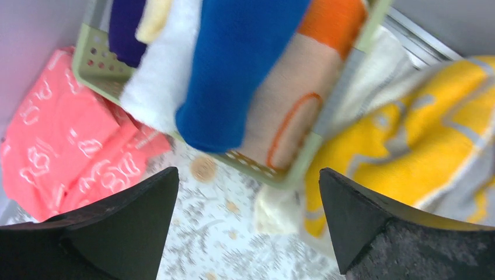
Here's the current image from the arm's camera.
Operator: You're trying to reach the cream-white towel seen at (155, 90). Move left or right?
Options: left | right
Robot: left
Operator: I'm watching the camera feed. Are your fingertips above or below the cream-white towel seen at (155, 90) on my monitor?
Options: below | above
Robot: below
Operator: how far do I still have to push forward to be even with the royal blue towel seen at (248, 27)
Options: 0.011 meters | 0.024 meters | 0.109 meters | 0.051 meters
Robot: 0.109 meters
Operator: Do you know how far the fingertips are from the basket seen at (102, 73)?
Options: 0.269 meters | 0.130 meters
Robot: 0.269 meters
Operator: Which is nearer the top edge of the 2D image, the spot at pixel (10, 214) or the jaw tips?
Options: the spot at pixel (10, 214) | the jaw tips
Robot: the jaw tips
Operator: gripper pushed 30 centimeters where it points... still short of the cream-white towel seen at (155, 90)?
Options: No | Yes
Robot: No
